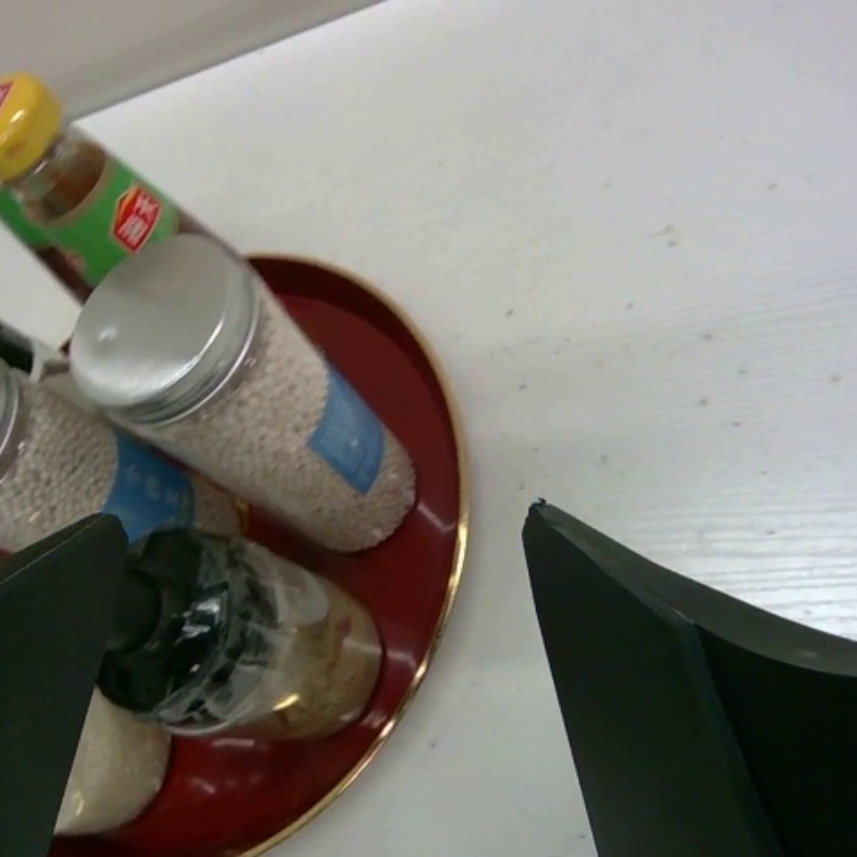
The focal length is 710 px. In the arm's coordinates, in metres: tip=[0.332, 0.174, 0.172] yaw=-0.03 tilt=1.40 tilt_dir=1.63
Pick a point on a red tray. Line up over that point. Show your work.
Red tray: pixel (238, 795)
Spot straight below the gripper: (504, 657)
Error right in the picture ~ -0.115 m
Error up in the picture ~ -0.045 m
Picture right, in the arm's axes = (cos(yaw), sin(yaw)) = (cos(-0.03), sin(-0.03)) = (1.000, -0.030)
Picture up, in the arm's axes = (-sin(yaw), cos(yaw)) = (0.030, 1.000)
Move = error right * picture right + error up * picture up = -0.115 * (1.000, -0.030) + (-0.045) * (0.030, 1.000) = (-0.116, -0.042) m
Target = tip + move = (0.332, 0.174) + (-0.116, -0.042) = (0.216, 0.132) m
Length of the move = sqrt((-0.116)**2 + (-0.042)**2) = 0.123 m
Already lined up (within 0.02 m)? 0.123 >= 0.02, so no
